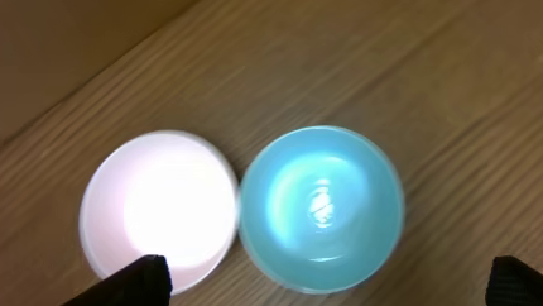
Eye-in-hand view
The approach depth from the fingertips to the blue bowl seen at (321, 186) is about 0.223 metres.
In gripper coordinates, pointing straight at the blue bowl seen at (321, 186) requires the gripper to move down.
